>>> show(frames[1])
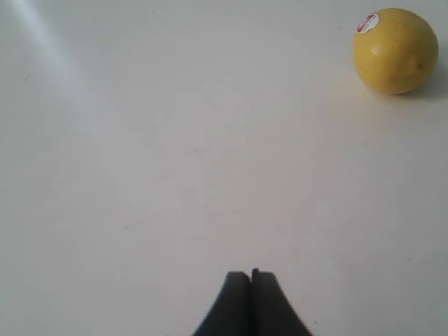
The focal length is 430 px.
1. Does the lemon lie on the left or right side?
right
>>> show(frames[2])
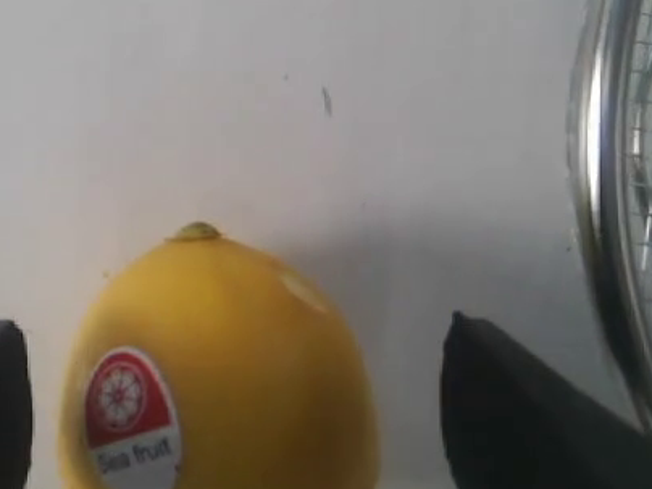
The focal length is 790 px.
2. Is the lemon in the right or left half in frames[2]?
left
